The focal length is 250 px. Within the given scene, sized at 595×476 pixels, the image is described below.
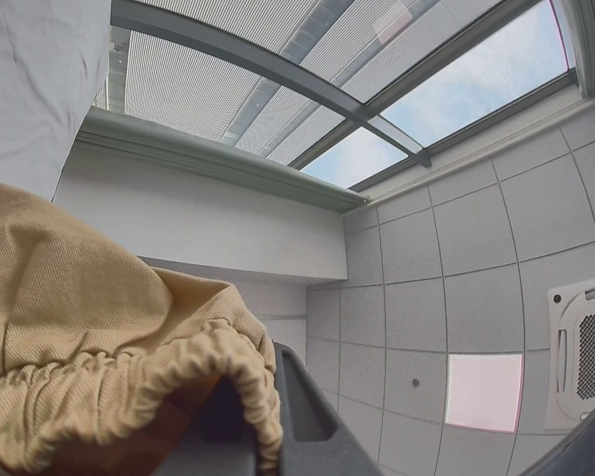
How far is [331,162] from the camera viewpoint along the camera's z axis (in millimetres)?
2273

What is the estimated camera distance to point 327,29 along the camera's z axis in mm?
1042

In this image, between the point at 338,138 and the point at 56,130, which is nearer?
the point at 56,130

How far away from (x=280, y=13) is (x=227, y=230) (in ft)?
5.386

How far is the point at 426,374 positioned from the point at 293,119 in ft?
7.696

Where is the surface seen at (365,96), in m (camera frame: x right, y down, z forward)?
(0.495, -0.968, 1.544)

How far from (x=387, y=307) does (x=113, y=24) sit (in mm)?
2951

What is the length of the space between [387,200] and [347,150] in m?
0.776

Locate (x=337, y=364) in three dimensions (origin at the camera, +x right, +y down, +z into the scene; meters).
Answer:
(0.494, 1.462, 2.725)

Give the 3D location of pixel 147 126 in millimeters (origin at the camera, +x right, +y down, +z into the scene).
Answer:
(-986, -738, 1355)

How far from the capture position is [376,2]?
87.8 cm

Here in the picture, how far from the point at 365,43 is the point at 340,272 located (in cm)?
224.9

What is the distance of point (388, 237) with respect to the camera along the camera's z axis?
8.196 ft

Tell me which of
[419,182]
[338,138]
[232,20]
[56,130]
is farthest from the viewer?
[419,182]

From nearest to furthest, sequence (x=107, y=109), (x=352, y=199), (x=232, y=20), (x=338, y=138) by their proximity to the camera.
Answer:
(x=232, y=20) → (x=107, y=109) → (x=338, y=138) → (x=352, y=199)

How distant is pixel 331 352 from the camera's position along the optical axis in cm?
283.8

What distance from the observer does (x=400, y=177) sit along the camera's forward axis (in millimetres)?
2428

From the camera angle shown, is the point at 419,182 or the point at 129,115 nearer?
the point at 129,115

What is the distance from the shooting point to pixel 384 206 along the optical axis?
2.569 meters

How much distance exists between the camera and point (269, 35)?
1.060 metres

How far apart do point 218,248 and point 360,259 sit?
1.561m

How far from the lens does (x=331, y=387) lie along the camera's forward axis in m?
2.724

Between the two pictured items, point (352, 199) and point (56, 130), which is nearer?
point (56, 130)
